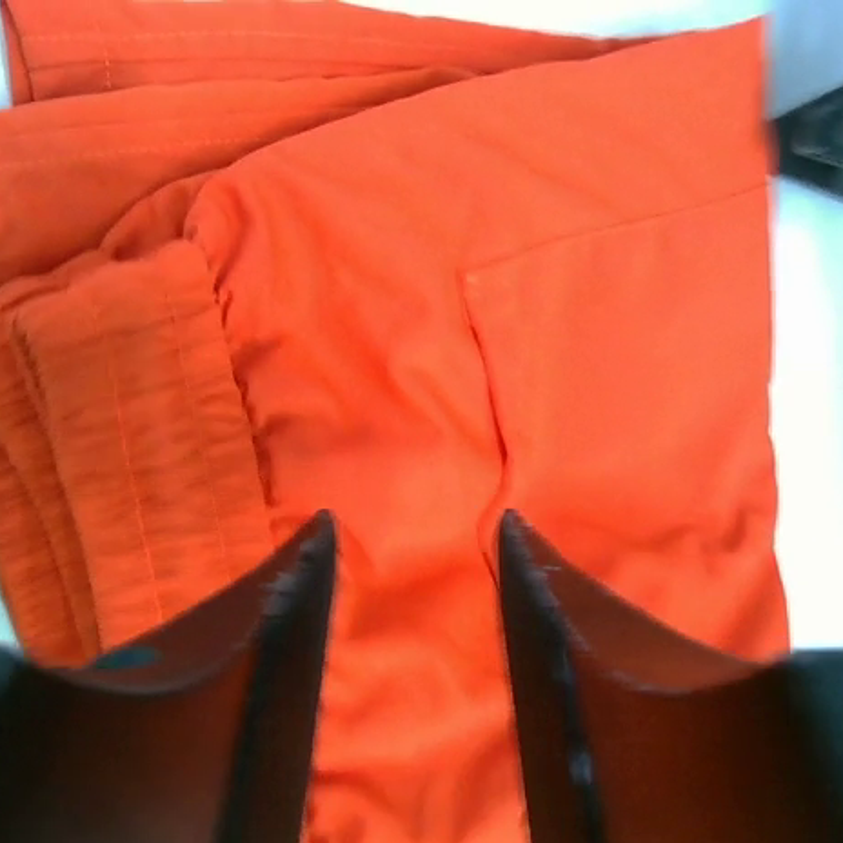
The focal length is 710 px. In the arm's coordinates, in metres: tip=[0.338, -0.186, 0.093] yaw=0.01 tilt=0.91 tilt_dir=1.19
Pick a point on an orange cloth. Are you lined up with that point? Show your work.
Orange cloth: pixel (462, 295)
Going straight down, the gripper lands at: (334, 493)
Gap right in the image ≈ 0.039 m
Gap up in the image ≈ 0.056 m
Image right, in the arm's axes = (cos(yaw), sin(yaw)) = (cos(0.01), sin(0.01)) = (1.000, 0.010)
Image up, in the arm's axes = (-sin(yaw), cos(yaw)) = (-0.010, 1.000)
Move = gap right × image right + gap up × image up = 0.039 × (1.000, 0.010) + 0.056 × (-0.010, 1.000) = (0.038, 0.056) m
Goal = tip + move = (0.338, -0.186) + (0.038, 0.056) = (0.376, -0.130) m
Distance to move = √(0.038² + 0.056²) = 0.068 m
Lined up (within 0.02 m)? 0.068 ≥ 0.02, so no
